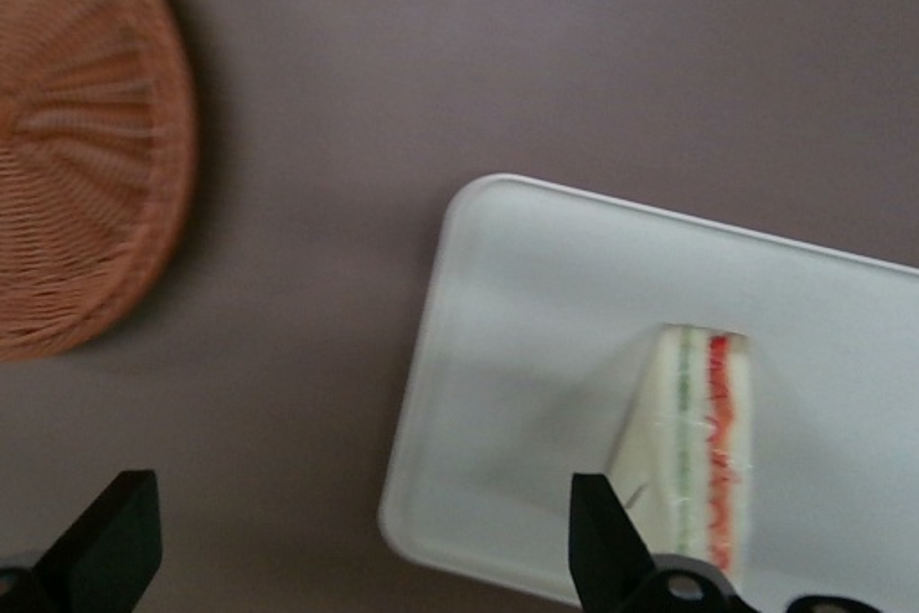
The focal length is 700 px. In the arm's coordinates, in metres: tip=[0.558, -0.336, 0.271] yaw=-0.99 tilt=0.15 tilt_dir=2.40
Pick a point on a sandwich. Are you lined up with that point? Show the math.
Sandwich: pixel (704, 444)
Where the gripper would land: (462, 255)
Offset right in the picture: about 0.133 m
Offset up in the picture: about -0.091 m
Picture right, in the arm's axes = (cos(yaw), sin(yaw)) = (cos(-0.99), sin(-0.99)) = (0.549, -0.836)
Picture up, in the arm's axes = (-sin(yaw), cos(yaw)) = (0.836, 0.549)
Move = offset right * picture right + offset up * picture up = 0.133 * (0.549, -0.836) + (-0.091) * (0.836, 0.549) = (-0.003, -0.161) m
Goal = tip + move = (0.558, -0.336) + (-0.003, -0.161) = (0.555, -0.497) m
Length of the move = sqrt((-0.003)^2 + (-0.161)^2) = 0.161 m
Lined up (within 0.02 m)? 0.161 >= 0.02, so no
